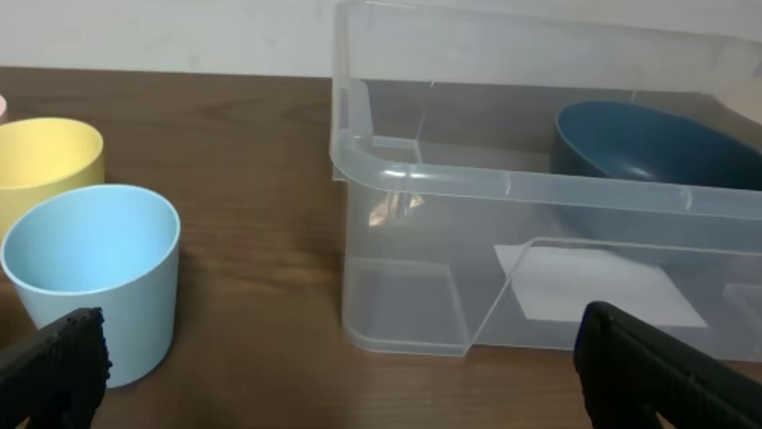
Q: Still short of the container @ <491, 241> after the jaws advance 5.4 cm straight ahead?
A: yes
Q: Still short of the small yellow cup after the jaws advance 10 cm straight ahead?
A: yes
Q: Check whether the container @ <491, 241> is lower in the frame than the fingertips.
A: no
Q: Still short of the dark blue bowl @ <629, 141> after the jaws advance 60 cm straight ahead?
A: no
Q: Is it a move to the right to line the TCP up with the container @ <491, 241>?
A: yes
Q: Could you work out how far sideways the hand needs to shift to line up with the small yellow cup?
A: left 19.1 cm
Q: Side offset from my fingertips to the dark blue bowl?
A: right 26.1 cm
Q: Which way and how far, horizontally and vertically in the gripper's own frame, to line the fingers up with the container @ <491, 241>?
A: right 7.2 cm, down 5.9 cm
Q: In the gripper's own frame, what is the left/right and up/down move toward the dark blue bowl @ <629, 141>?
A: right 26.1 cm, down 10.5 cm
